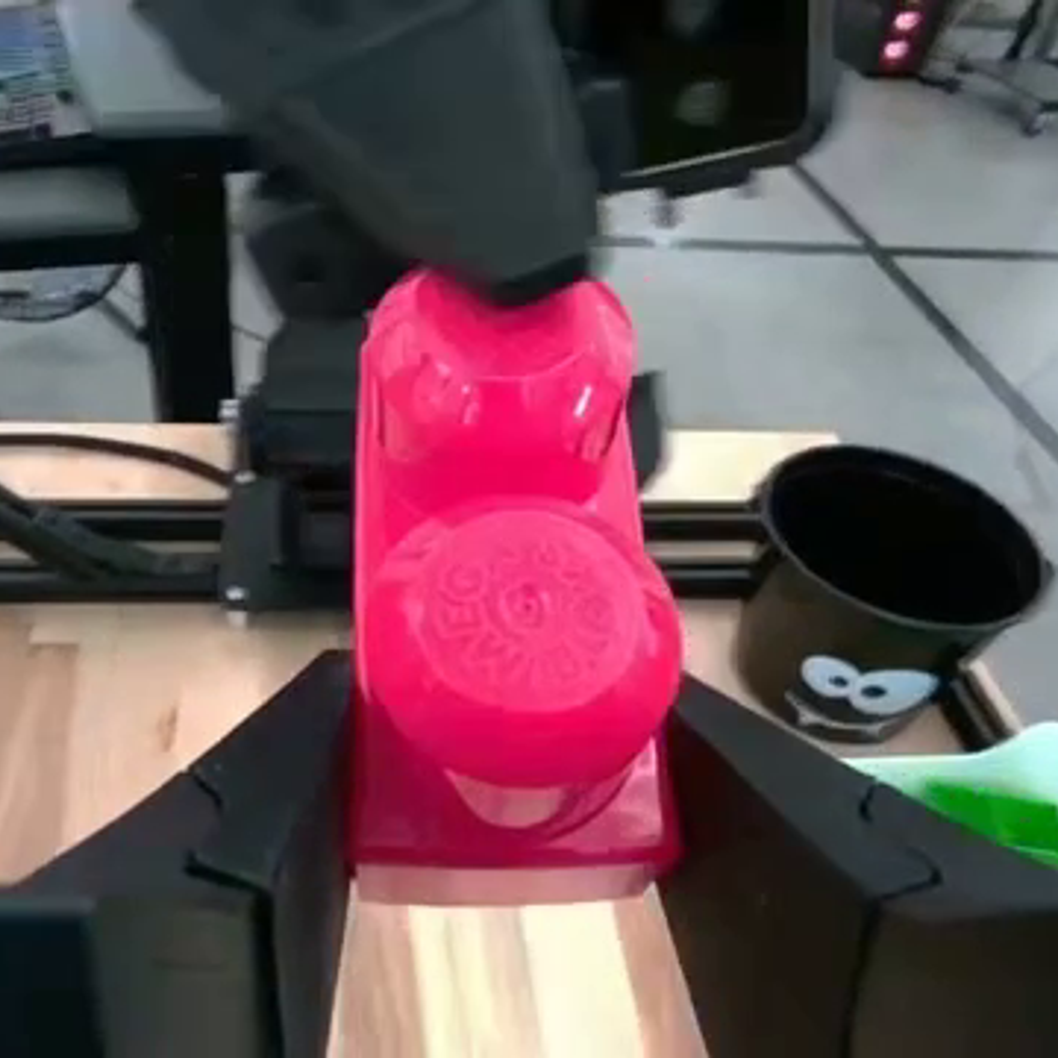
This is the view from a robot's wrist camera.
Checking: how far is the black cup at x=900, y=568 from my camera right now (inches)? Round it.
22 in.
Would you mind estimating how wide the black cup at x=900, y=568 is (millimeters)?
169 mm.
